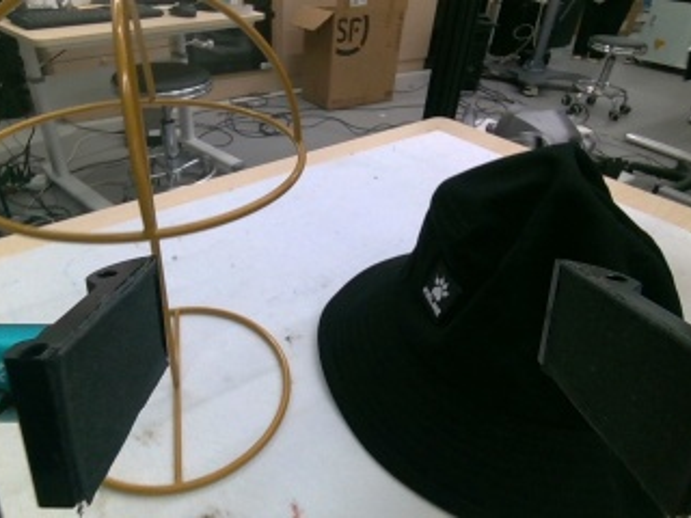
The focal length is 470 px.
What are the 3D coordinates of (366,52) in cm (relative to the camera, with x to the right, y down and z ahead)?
(11.3, -119.4, 271.4)

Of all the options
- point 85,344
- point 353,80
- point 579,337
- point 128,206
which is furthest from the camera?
point 353,80

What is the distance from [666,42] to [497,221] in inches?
182.73

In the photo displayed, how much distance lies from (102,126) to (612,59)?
308.0cm

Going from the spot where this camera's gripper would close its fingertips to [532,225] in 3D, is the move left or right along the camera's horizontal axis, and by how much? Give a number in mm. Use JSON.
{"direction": "right", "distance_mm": 98}

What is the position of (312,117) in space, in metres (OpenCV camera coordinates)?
(-0.196, -0.809, 2.664)

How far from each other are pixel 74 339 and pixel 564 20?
14.099 feet

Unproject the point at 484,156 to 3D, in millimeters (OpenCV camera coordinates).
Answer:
(209, -155, 727)

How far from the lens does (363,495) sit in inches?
10.81

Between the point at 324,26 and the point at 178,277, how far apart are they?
2.48 metres

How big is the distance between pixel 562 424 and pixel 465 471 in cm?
6.4

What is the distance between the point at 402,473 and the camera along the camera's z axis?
284 millimetres

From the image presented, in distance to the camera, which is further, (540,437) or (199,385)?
(199,385)

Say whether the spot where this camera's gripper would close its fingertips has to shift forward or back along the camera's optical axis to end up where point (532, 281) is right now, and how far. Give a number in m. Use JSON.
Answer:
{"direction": "forward", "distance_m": 0.144}

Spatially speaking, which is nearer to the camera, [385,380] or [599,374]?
[599,374]

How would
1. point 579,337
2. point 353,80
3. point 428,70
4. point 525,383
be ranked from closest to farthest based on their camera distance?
1. point 579,337
2. point 525,383
3. point 353,80
4. point 428,70

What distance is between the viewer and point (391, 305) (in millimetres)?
366

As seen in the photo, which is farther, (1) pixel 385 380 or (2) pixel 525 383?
(1) pixel 385 380

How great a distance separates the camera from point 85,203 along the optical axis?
153.8cm

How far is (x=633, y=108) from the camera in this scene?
10.635 ft

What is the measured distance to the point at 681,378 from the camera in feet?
0.22

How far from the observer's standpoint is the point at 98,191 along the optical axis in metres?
1.71

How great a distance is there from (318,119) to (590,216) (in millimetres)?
2535

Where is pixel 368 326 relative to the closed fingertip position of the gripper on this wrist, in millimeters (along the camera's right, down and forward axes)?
(16, 45, 244)

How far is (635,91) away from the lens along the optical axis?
3.64m

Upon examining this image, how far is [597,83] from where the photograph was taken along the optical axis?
125.25 inches

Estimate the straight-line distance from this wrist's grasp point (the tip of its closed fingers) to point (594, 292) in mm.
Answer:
51
